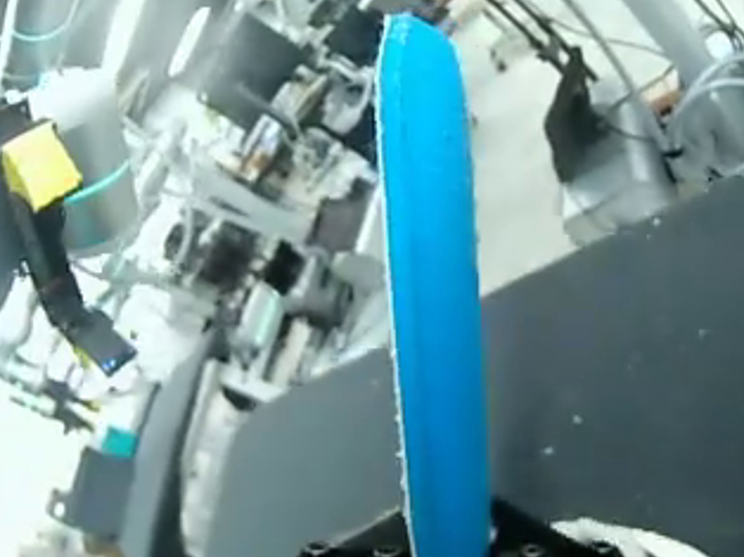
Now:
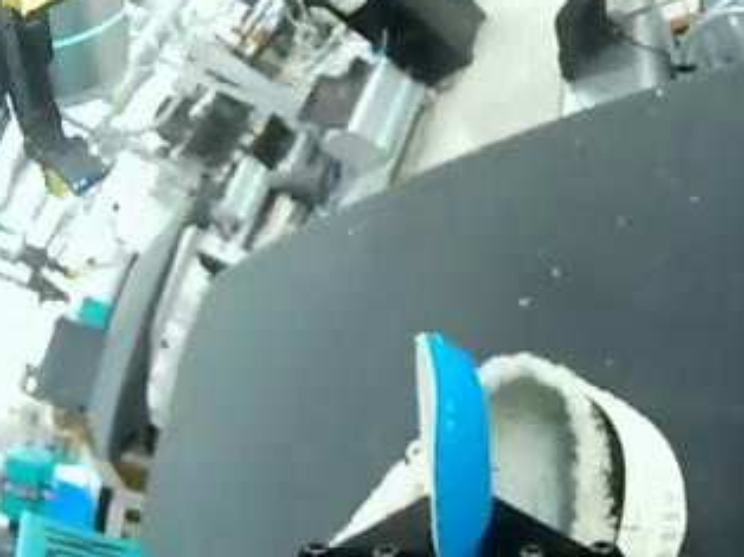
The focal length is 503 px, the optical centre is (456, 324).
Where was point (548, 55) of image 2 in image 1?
[542, 160]
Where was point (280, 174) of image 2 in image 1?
[294, 299]
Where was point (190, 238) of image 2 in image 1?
[212, 371]
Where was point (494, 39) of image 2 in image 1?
[487, 144]
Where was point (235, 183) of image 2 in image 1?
[250, 309]
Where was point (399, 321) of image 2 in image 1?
hidden
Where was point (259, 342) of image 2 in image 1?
[294, 486]
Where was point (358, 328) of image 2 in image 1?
[393, 475]
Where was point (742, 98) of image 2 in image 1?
[739, 213]
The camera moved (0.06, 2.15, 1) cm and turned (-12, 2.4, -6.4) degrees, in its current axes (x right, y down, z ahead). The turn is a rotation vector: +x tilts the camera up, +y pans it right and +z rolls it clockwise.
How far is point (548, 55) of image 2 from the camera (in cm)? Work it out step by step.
Match in image 1: (542, 160)
Lens distortion: too large to triangulate
Estimated depth: about 160.9 cm
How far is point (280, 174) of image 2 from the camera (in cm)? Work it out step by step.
Match in image 1: (294, 299)
Lens distortion: too large to triangulate
Estimated depth: about 220.7 cm
